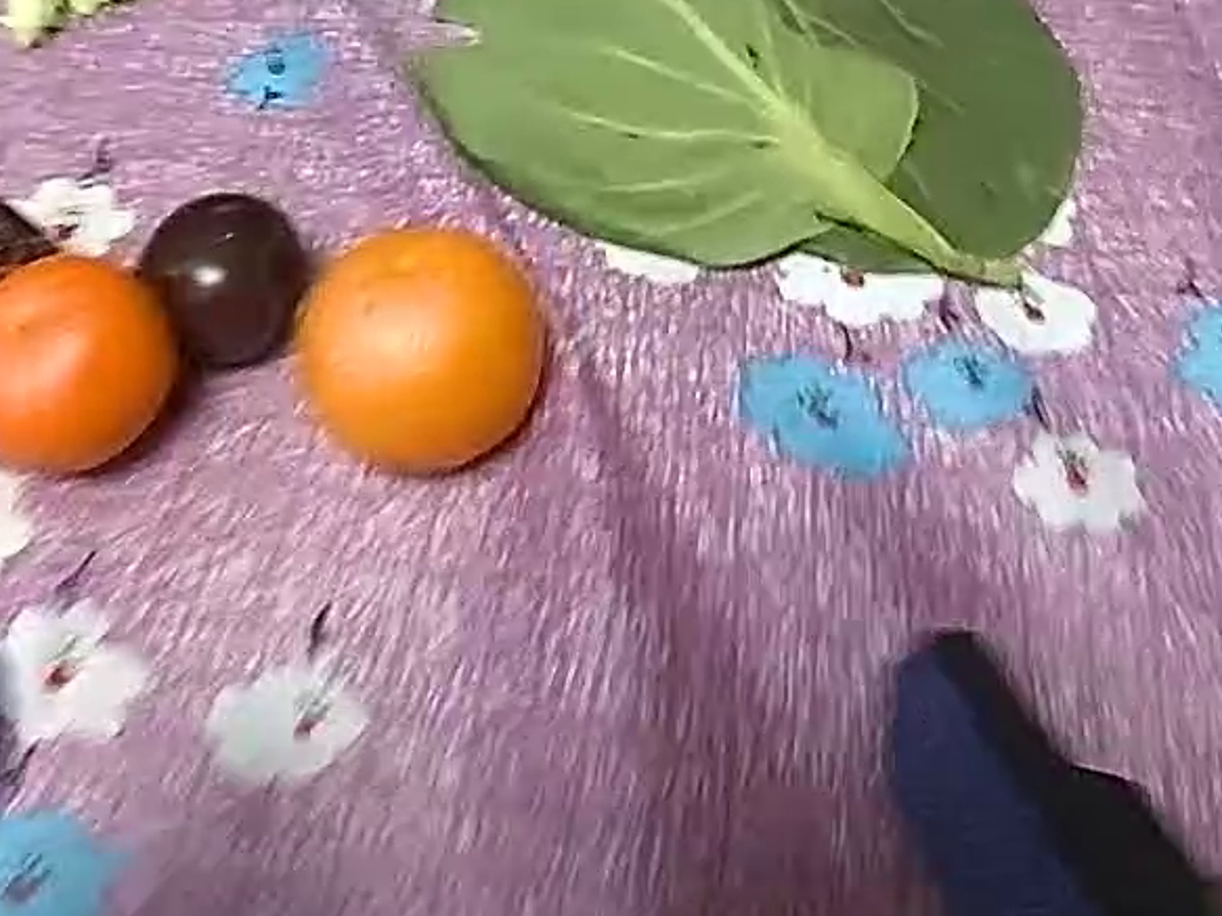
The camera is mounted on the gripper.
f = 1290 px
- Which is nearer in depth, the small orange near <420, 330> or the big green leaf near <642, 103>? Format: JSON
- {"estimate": "small orange"}
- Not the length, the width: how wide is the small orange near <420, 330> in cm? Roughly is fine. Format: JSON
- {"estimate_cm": 3}
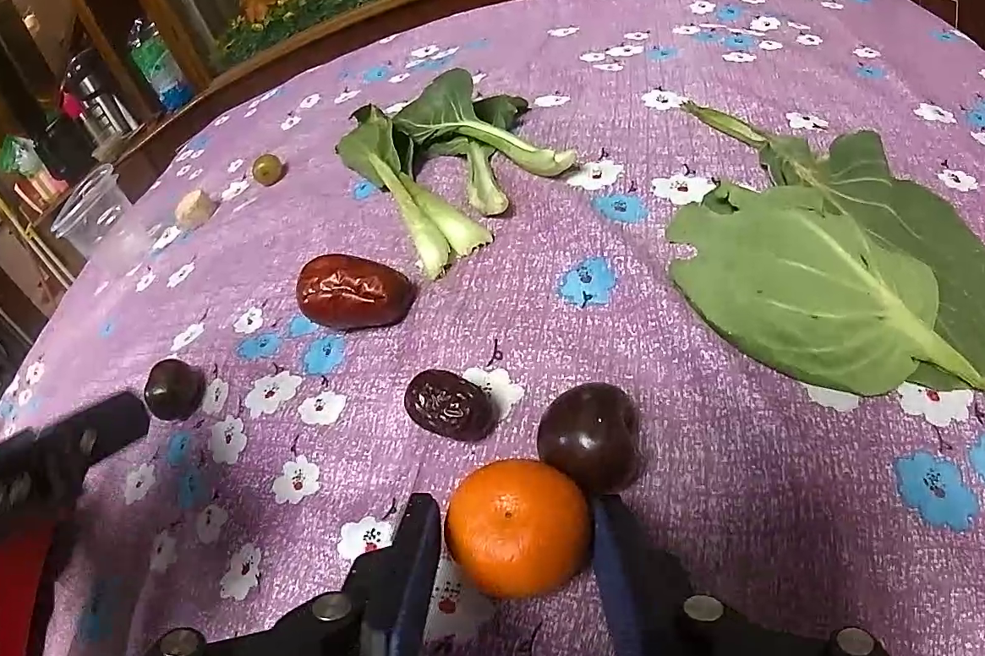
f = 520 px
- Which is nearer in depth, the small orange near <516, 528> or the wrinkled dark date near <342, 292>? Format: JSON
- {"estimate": "small orange"}
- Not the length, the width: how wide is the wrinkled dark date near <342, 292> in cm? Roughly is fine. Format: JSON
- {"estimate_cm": 3}
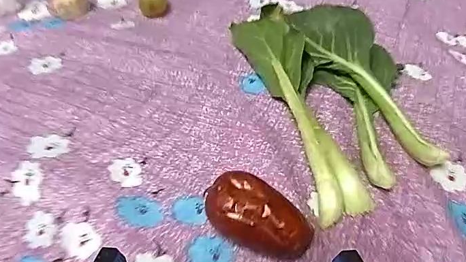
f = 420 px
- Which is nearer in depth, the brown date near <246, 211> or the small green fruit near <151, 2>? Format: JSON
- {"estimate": "brown date"}
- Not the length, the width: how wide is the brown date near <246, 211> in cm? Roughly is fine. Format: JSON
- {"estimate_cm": 3}
